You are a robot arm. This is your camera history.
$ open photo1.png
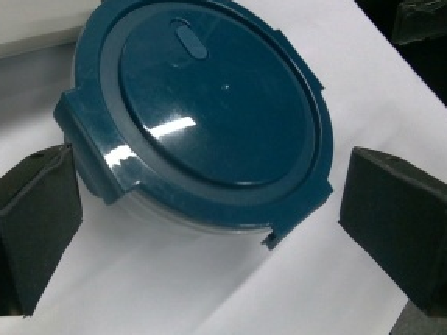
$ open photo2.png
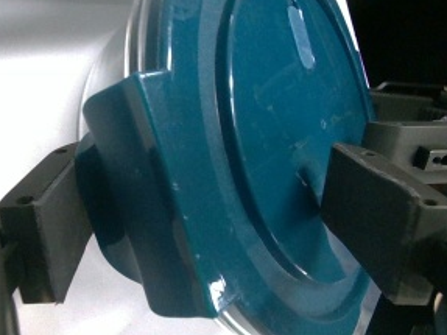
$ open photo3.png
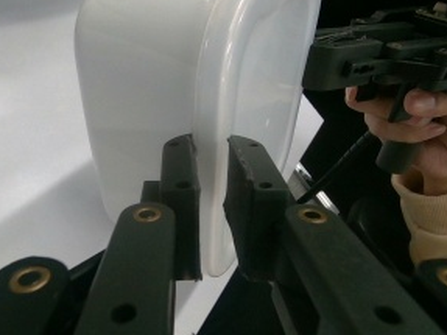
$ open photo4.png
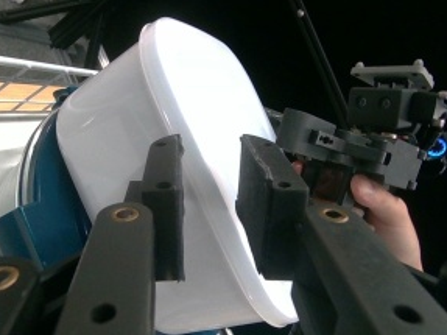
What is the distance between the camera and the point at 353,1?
38.4 in
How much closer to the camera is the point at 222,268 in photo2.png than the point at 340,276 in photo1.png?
7.2 in
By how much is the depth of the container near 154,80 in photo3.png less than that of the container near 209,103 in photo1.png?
1.8 in
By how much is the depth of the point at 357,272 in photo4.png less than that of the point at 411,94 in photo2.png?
6.6 in
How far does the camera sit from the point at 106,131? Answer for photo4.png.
5.5 in
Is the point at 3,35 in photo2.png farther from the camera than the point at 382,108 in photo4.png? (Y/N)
N
